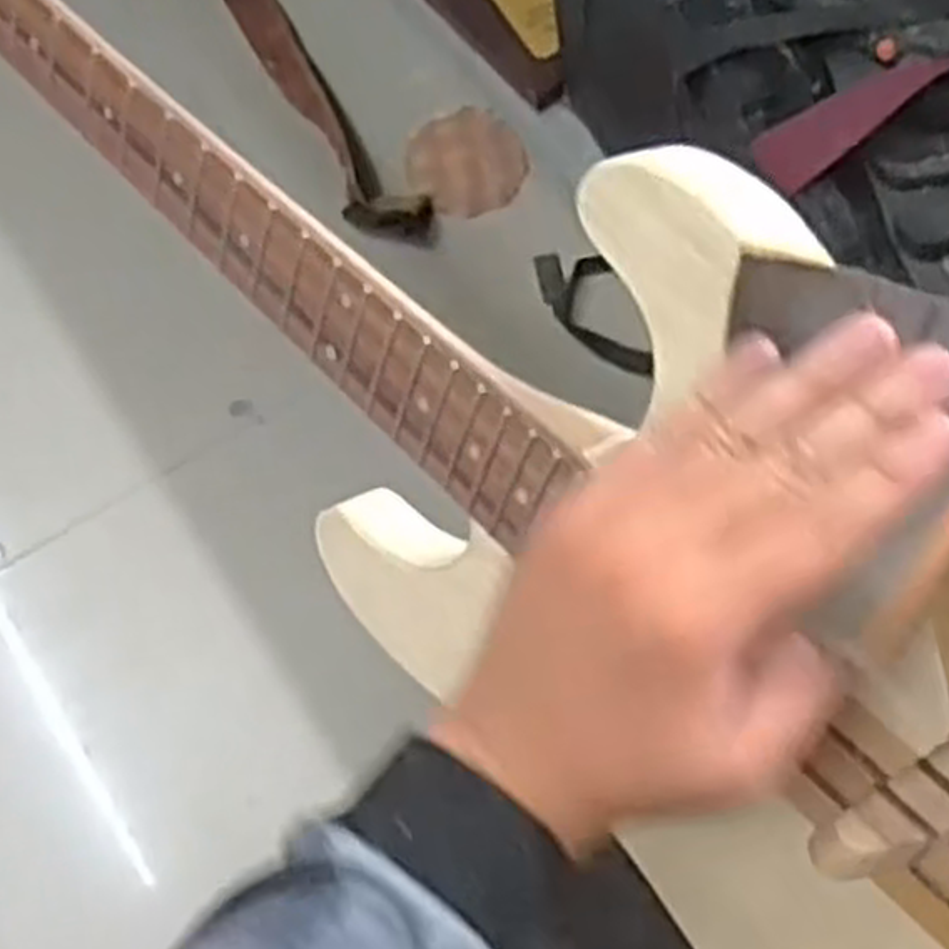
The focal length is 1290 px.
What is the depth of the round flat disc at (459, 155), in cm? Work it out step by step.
Endpoints: (404, 164), (530, 164)
True size ≈ 13.0 cm
Size in the image = 530 - 404 = 126 px
Distance = focal length × true size / size in the image = 1290 × 13.0 / 126 = 133.1 cm
